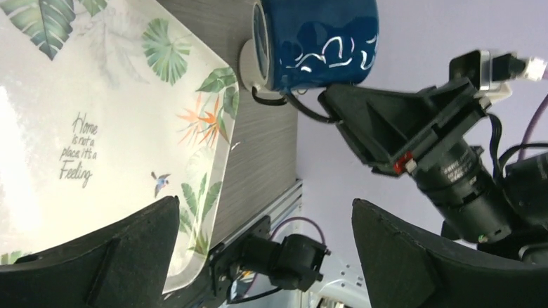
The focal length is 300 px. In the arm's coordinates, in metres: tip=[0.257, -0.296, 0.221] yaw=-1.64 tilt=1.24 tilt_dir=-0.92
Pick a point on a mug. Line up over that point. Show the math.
Mug: pixel (316, 39)
Spot straight below the gripper: (32, 166)
Gap right in the image ≈ 0.103 m
Gap up in the image ≈ 0.093 m
Image right, in the arm's axes = (cos(yaw), sin(yaw)) = (cos(-1.64), sin(-1.64)) = (-0.069, -0.998)
Image up, in the arm's axes = (-sin(yaw), cos(yaw)) = (0.998, -0.069)
Move = gap right × image right + gap up × image up = 0.103 × (-0.069, -0.998) + 0.093 × (0.998, -0.069) = (0.086, -0.109) m
Goal = tip + move = (0.257, -0.296) + (0.086, -0.109) = (0.343, -0.405) m
Length of the move = √(0.086² + (-0.109)²) = 0.139 m
Lined up before the move (within 0.02 m)? 0.139 ≥ 0.02, so no
